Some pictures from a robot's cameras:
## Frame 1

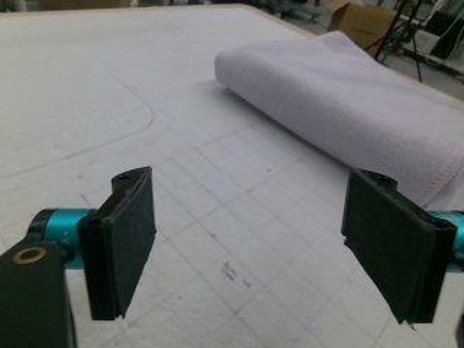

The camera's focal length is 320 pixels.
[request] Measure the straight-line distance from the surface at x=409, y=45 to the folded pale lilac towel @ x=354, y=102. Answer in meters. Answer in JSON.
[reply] {"result_m": 3.088}
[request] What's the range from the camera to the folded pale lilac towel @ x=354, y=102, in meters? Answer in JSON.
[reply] {"result_m": 0.226}
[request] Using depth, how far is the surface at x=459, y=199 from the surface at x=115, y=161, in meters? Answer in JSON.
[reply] {"result_m": 0.242}
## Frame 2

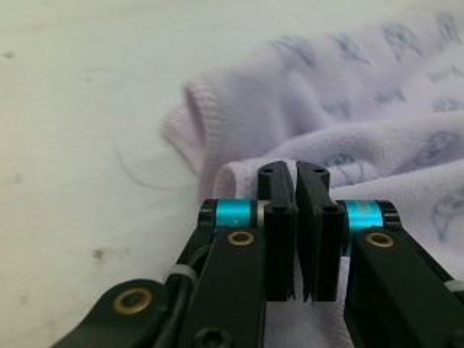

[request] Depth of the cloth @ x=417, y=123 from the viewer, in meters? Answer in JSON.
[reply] {"result_m": 0.129}
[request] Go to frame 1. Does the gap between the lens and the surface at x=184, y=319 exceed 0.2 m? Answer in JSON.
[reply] {"result": false}
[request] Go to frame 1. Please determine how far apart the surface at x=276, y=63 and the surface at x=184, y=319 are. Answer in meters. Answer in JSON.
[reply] {"result_m": 0.199}
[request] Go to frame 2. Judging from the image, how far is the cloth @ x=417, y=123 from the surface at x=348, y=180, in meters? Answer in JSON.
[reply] {"result_m": 0.047}
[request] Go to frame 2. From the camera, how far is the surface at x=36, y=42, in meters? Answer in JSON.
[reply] {"result_m": 0.213}
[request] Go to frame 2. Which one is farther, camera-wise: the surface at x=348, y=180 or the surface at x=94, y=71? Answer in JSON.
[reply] {"result": "surface at x=94, y=71"}
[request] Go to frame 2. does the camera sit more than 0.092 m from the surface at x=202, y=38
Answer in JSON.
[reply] {"result": true}
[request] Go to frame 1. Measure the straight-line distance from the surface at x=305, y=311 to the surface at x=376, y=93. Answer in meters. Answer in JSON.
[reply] {"result_m": 0.193}
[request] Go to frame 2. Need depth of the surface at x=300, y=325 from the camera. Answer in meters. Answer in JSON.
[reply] {"result_m": 0.090}
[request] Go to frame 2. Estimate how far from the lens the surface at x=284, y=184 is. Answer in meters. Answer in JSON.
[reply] {"result_m": 0.088}
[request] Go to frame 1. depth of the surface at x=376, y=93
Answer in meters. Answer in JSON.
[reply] {"result_m": 0.260}
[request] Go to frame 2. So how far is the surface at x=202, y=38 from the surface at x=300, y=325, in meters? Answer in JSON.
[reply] {"result_m": 0.191}
